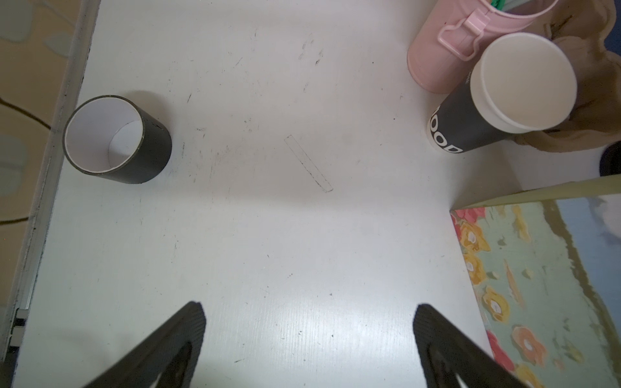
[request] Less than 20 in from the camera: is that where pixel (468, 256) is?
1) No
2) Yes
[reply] 2) Yes
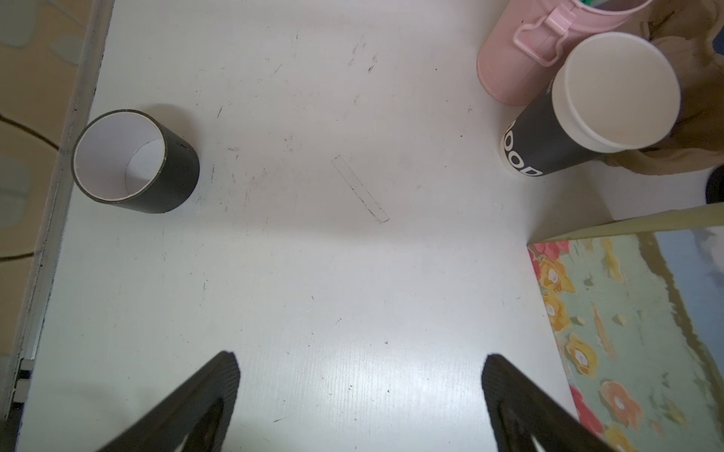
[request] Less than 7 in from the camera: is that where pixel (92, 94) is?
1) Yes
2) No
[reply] 2) No
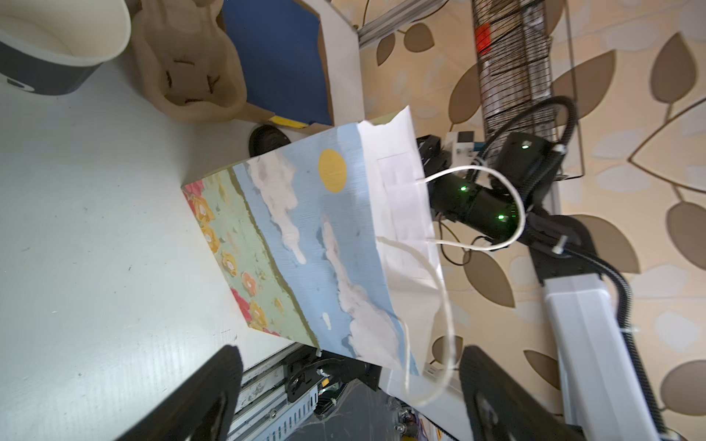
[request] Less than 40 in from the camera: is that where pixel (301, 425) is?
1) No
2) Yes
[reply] 2) Yes
